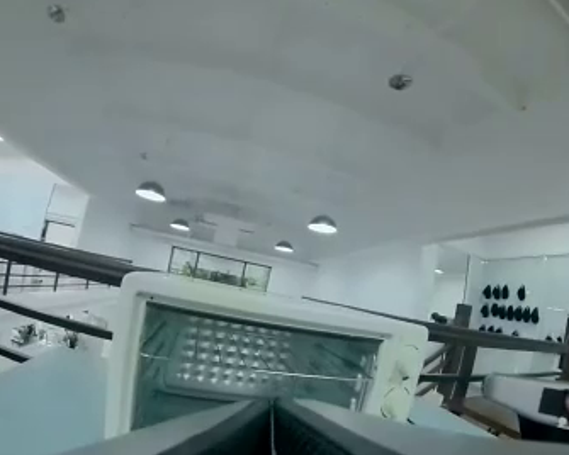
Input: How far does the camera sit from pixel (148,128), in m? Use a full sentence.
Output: The estimated depth of pixel (148,128) from the camera is 3.77m.
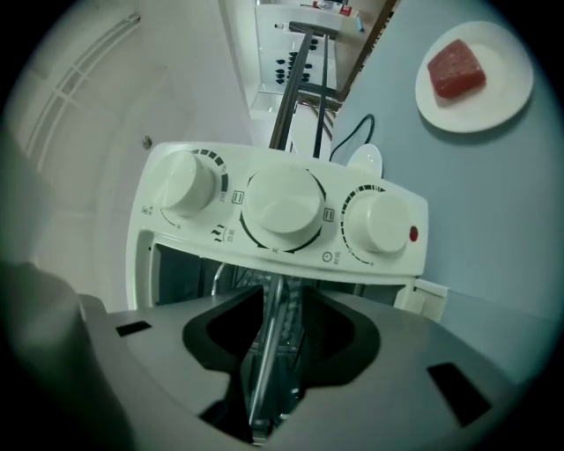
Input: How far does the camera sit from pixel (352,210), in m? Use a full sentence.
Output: The estimated depth of pixel (352,210) from the camera is 0.08m.
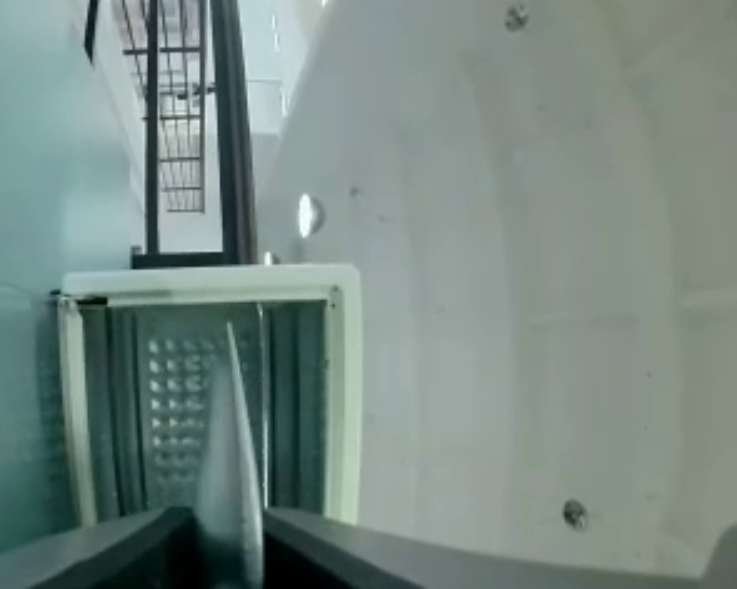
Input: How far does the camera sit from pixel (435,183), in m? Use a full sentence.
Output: The estimated depth of pixel (435,183) from the camera is 4.01m.
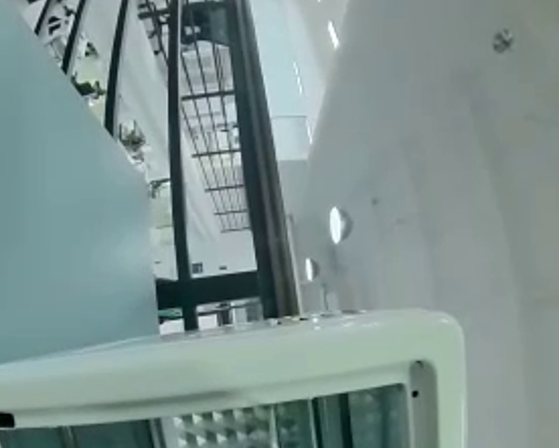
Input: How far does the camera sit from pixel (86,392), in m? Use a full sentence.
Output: The estimated depth of pixel (86,392) from the camera is 0.10m.
